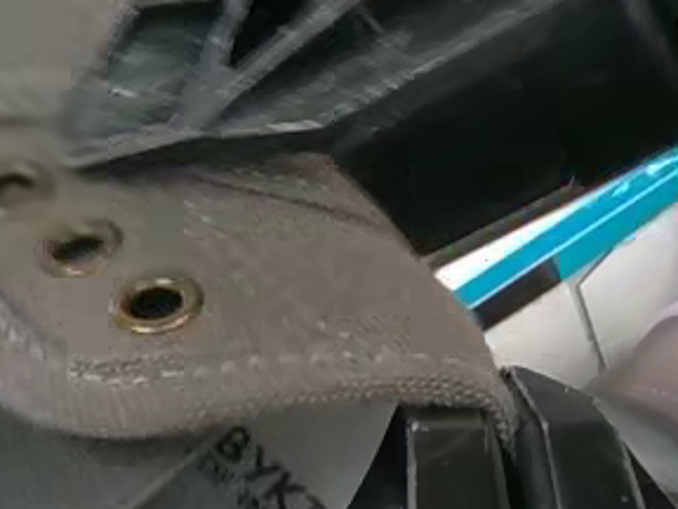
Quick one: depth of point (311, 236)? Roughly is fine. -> 9cm
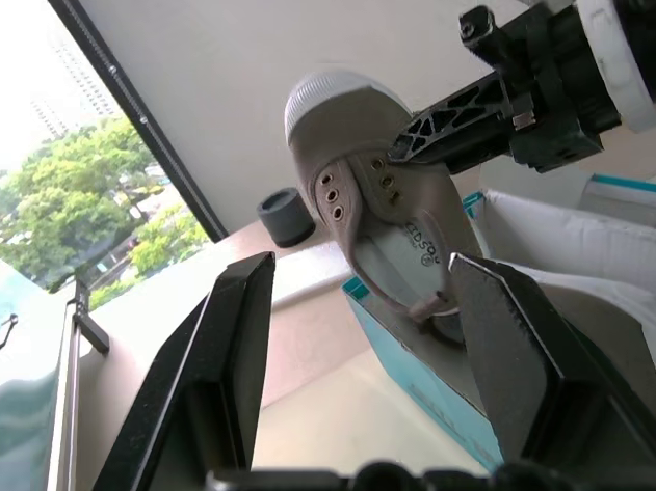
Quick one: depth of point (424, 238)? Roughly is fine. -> 18cm
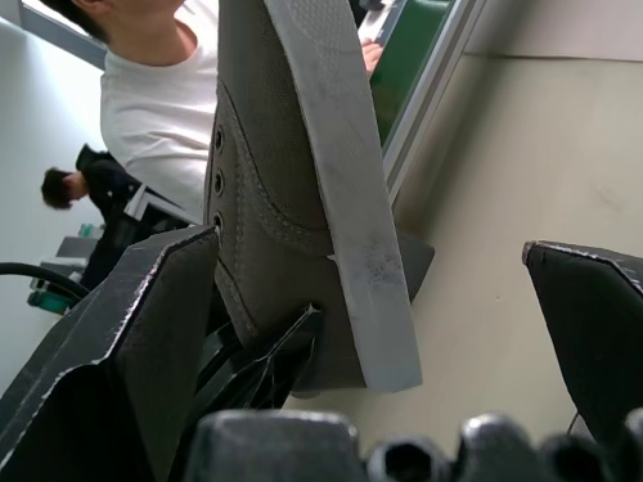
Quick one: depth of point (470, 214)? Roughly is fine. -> 36cm
